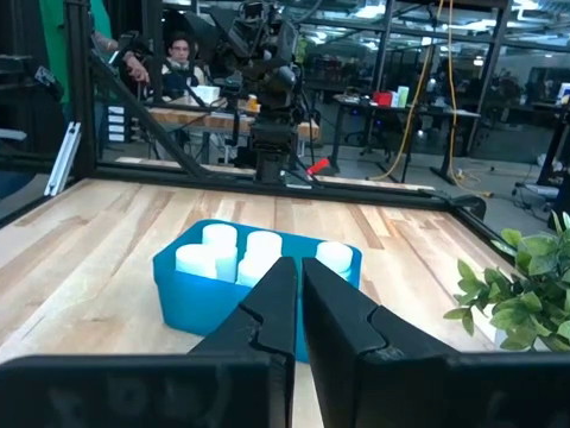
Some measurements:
From the viewpoint of this photo, point <209, 89> is 1.97 meters away.
Point <169, 115> sits 1.64 meters from the camera.
Measured point to point, the basket at <203, 302> and point <209, 89> are 1.81 meters apart.
The basket at <203, 302> has a depth from the camera of 0.34 meters.
Point <19, 356> is at a depth of 0.31 meters.
Point <493, 174> lies at roughly 4.25 meters from the camera.
